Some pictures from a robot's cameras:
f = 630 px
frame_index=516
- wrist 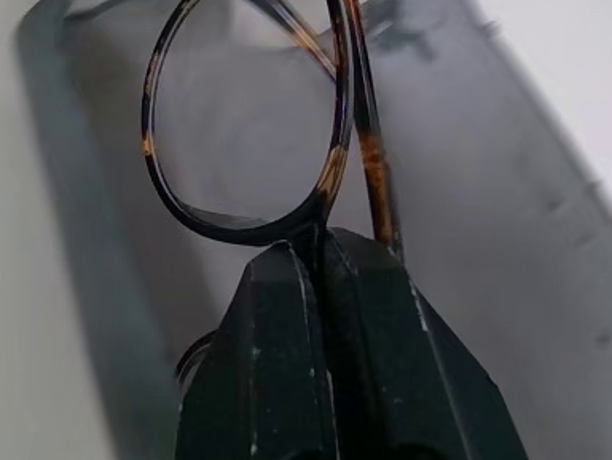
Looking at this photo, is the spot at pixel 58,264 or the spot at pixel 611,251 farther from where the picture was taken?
spot at pixel 611,251
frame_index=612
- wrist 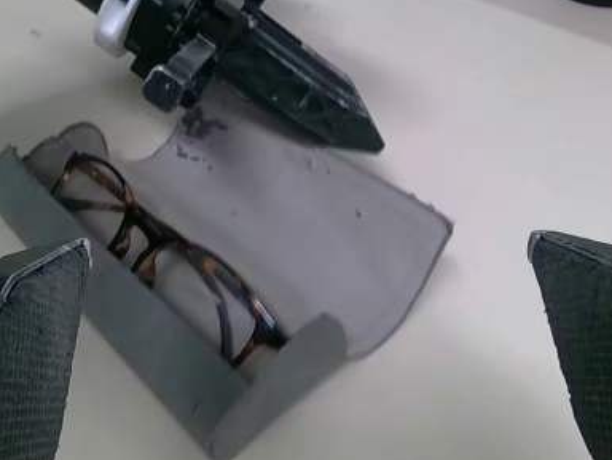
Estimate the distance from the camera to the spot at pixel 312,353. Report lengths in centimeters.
20.1
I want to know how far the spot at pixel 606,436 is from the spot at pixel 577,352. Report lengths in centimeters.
1.2
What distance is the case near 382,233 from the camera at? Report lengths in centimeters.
25.8
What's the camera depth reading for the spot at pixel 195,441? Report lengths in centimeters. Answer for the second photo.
19.0
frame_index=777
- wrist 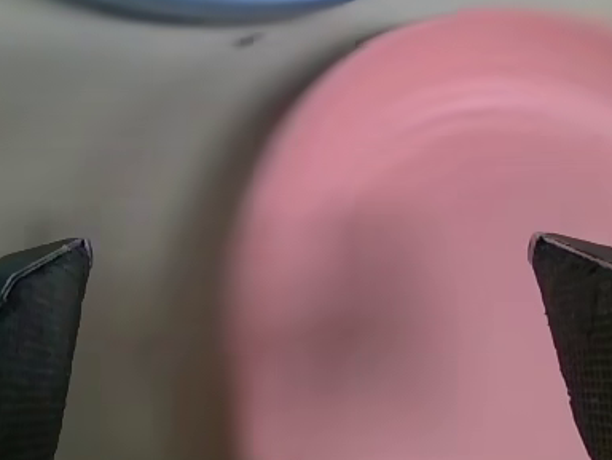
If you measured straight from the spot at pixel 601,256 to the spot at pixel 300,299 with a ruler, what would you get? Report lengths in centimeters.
5.8
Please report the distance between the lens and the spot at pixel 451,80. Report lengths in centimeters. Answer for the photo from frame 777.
17.6
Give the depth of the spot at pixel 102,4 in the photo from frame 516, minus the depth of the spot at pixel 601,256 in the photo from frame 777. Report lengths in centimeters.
8.2
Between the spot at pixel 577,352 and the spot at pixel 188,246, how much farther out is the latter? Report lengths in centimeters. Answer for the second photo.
14.2
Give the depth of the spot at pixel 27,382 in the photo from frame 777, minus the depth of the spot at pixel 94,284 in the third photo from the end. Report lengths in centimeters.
-6.4
